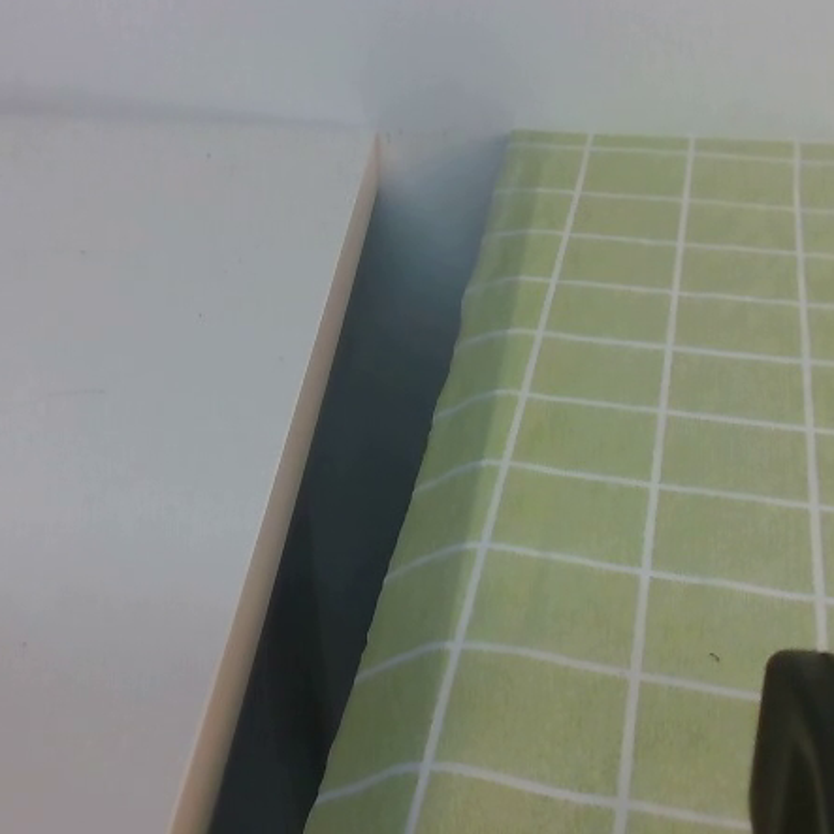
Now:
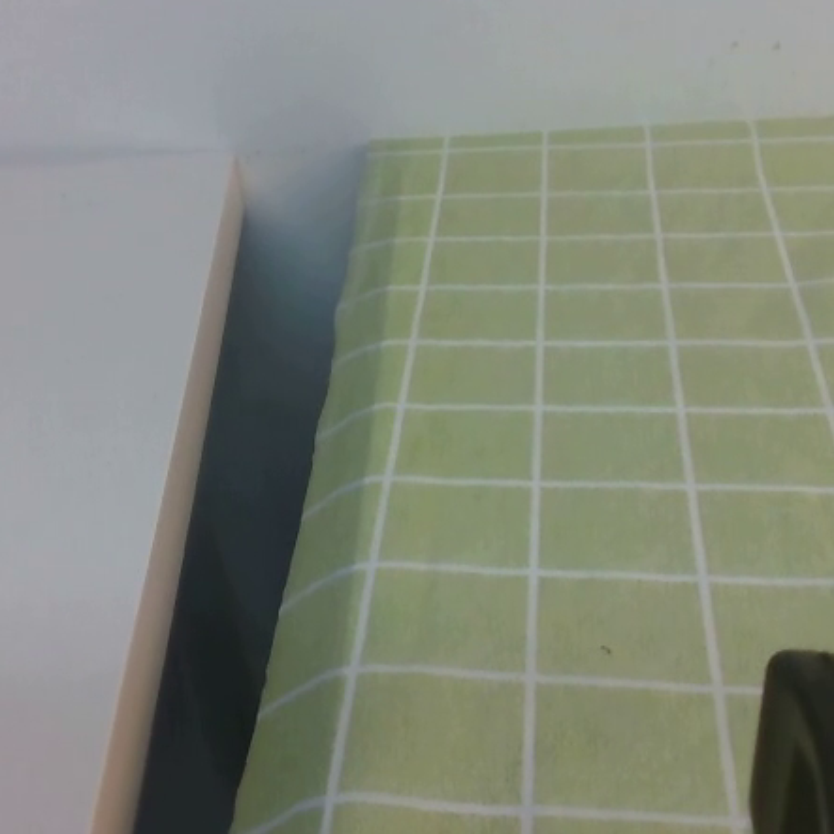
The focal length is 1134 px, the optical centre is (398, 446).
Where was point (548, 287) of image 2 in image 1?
[682, 293]
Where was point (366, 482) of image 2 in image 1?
[483, 465]
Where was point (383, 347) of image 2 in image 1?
[509, 335]
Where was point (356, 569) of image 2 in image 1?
[467, 548]
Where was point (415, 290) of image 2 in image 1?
[546, 283]
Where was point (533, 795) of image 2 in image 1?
[630, 789]
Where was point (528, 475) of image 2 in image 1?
[647, 476]
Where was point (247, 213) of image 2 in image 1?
[381, 192]
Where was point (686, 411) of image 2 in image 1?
[815, 431]
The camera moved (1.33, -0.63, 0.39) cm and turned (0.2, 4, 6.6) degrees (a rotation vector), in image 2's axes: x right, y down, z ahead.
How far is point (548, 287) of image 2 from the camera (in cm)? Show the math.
In image 1: (682, 293)
Lens distortion: small
With the camera's turn undone = (682, 293) rotated by (-0.2, -4, -6.6) degrees = (580, 273)
Parallax in x = 580 - 548 = 32 px
Pixels from centre = 580 - 398 = 182 px
Depth = (focal length * move right - pixels from centre * move ahead) / parallax = (1134 * 1.33 - 182 * 0.39) / 32 = (1508.22 - 70.98) / 32 = 1437.24 / 32 = 44.9 cm
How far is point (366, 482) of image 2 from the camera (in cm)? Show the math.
In image 1: (483, 465)
Lens distortion: small
With the camera's turn undone = (483, 465) rotated by (-0.2, -4, -6.6) degrees = (406, 464)
Parallax in x = 406 - 366 = 40 px
Pixels from centre = 406 - 398 = 8 px
Depth = (focal length * move right - pixels from centre * move ahead) / parallax = (1134 * 1.33 - 8 * 0.39) / 40 = (1508.22 - 3.12) / 40 = 1505.1 / 40 = 37.6 cm
